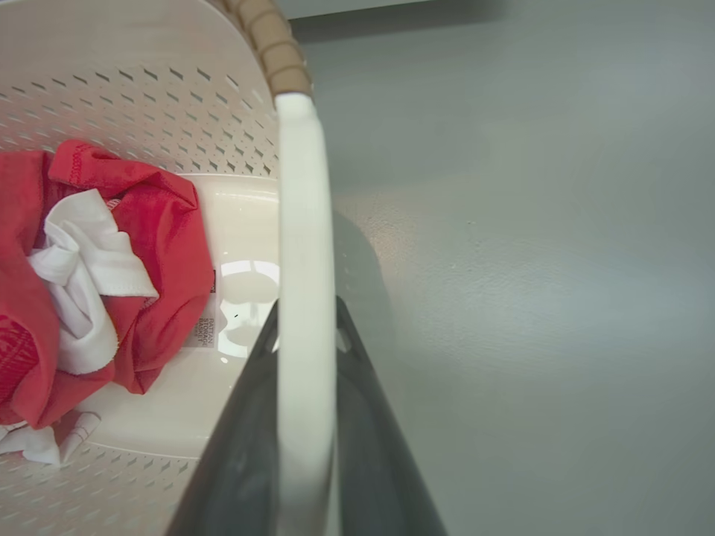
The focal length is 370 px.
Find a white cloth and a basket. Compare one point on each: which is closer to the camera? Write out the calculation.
White cloth: at (89, 266), depth ≈ 17.9 cm
Basket: at (161, 79), depth ≈ 15.2 cm
Comparison: 15.2 < 17.9
Closer to the camera: basket
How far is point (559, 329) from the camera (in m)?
0.194
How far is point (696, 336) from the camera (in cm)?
17.6
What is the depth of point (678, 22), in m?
0.181
